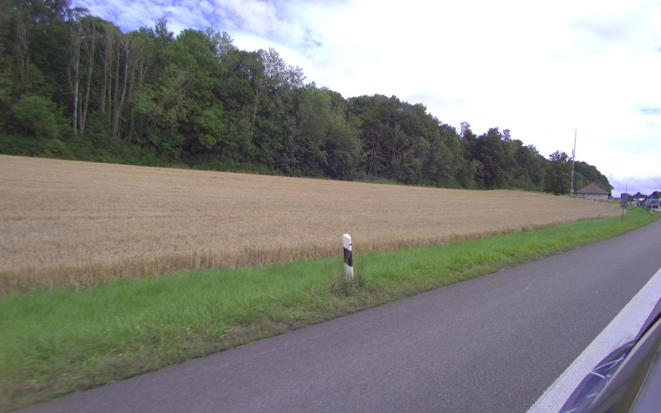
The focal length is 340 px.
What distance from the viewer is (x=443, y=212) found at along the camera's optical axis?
103ft

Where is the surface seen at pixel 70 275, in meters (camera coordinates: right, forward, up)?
(-5.83, 7.62, -1.49)

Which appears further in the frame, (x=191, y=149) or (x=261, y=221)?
(x=191, y=149)

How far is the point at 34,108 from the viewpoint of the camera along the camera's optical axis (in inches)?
1649

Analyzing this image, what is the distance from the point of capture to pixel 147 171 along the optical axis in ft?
132

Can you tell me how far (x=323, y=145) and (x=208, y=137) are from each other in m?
28.5

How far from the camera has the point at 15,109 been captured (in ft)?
141

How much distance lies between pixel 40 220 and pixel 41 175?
1706 centimetres

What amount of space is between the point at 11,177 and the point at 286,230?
20.0 meters

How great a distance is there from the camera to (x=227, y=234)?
12.7 m

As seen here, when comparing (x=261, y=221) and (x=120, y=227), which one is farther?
(x=261, y=221)

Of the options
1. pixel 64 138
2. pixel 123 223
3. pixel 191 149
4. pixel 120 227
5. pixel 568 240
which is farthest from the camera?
pixel 191 149

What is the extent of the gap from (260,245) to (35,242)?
595cm

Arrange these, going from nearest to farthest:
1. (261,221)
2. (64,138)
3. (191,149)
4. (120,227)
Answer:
1. (120,227)
2. (261,221)
3. (64,138)
4. (191,149)

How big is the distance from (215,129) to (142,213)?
47169mm

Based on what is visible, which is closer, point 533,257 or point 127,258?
point 127,258

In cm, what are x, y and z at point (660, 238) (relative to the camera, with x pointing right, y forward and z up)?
(1501, 1576, -139)

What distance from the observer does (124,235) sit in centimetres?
1099

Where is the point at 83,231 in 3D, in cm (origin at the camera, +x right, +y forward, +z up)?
(-795, 1094, -79)

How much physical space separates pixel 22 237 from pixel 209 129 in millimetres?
50293

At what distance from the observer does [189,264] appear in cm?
952

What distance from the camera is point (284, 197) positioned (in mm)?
28440

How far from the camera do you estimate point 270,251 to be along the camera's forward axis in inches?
434
